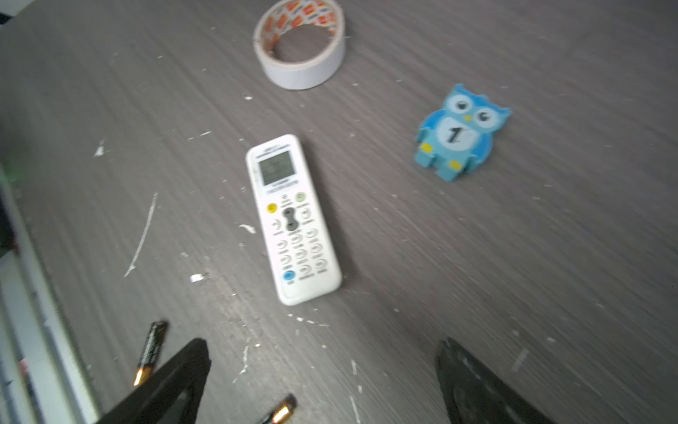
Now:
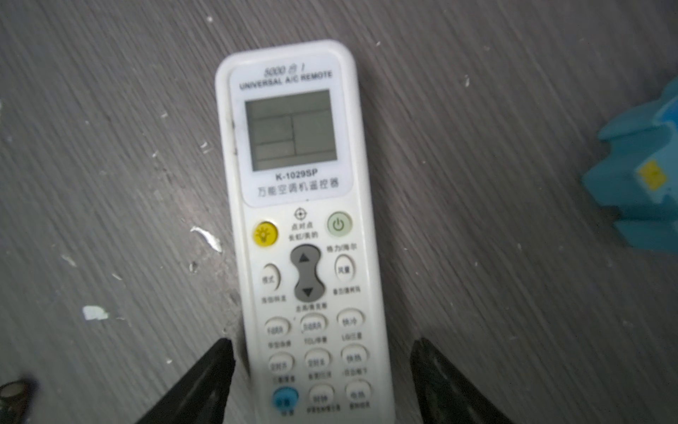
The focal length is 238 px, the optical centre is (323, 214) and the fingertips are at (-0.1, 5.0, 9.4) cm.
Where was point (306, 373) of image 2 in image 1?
[296, 262]
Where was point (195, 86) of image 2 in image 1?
[237, 166]
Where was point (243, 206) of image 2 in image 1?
[261, 199]
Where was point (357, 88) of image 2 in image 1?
[300, 147]
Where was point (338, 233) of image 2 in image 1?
[301, 200]
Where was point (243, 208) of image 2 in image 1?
[261, 200]
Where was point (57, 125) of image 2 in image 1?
[179, 196]
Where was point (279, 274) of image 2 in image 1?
[279, 222]
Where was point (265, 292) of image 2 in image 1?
[274, 230]
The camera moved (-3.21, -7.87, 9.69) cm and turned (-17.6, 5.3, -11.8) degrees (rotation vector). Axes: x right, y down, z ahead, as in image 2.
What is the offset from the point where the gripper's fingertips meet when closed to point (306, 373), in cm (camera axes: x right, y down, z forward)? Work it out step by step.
Same point in image 1: (296, 262)
Lens distortion: small
Without the rotation = (296, 262) rotated by (17.6, -5.3, 11.8) degrees = (272, 180)
Disparity in y = 180 - 373 = -193 px
Pixels from centre = 180 - 214 = -34 px
Depth = (focal length * move down - pixels from centre * move ahead) / disparity = (238 * (-7.87) - (-34) * 9.69) / (-193) = (-1873.06 - (-329.46)) / (-193) = -1543.6 / (-193) = 8.0 cm
Right of the camera ~ -0.6 cm
Down from the camera ~ 5.0 cm
Offset = (right, down, depth) - fingertips = (-0.6, 5.0, 8.0) - (-0.1, 5.0, 9.4) = (-0.5, 0.0, -1.4) cm
Would closing now pinch that exact spot? yes
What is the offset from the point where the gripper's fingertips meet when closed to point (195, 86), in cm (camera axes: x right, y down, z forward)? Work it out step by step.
Same point in image 1: (237, 166)
Lens distortion: small
Without the rotation = (237, 166) rotated by (17.6, -5.3, 11.8) degrees = (220, 55)
Disparity in y = 55 - 86 = -31 px
Pixels from centre = 55 - 214 = -159 px
Depth = (focal length * move down - pixels from centre * move ahead) / disparity = (238 * (-7.87) - (-159) * 9.69) / (-31) = (-1873.06 - (-1540.71)) / (-31) = -332.35 / (-31) = 10.7 cm
Right of the camera ~ -5.8 cm
Down from the camera ~ -5.5 cm
Offset = (right, down, depth) - fingertips = (-5.8, -5.5, 10.7) - (-0.1, 5.0, 9.4) = (-5.7, -10.5, 1.3) cm
Would closing now pinch that exact spot? no
